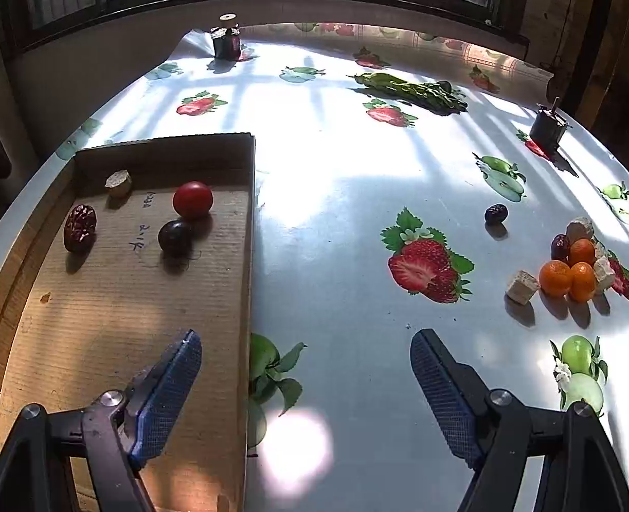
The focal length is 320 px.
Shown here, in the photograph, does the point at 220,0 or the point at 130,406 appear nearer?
the point at 130,406

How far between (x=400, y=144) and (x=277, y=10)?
104.4cm

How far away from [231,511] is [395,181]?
29.2 cm

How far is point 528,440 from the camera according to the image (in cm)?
5.2

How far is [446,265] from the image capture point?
231 mm

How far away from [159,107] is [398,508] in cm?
51.2

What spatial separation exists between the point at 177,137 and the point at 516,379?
338 millimetres

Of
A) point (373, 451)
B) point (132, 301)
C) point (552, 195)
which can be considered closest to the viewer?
point (373, 451)

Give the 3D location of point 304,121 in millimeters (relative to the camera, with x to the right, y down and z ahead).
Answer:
(-11, -161, 357)

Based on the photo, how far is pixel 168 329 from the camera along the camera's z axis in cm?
18.0

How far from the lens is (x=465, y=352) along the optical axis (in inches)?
7.32

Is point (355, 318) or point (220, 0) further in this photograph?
point (220, 0)

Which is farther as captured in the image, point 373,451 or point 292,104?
point 292,104

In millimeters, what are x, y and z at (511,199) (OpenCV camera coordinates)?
(217, -60, 295)

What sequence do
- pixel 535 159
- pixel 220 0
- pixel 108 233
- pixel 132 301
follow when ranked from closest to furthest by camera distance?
pixel 132 301 → pixel 108 233 → pixel 535 159 → pixel 220 0

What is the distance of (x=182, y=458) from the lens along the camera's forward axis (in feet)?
0.438

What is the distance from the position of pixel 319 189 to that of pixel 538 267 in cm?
21.6

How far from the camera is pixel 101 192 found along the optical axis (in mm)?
259

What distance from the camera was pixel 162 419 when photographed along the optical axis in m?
0.074

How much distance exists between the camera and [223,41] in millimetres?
499

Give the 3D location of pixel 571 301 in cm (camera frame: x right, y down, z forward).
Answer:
(23.1, 4.3, 21.3)

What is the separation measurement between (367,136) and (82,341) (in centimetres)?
34.1

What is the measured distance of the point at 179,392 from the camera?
88 millimetres
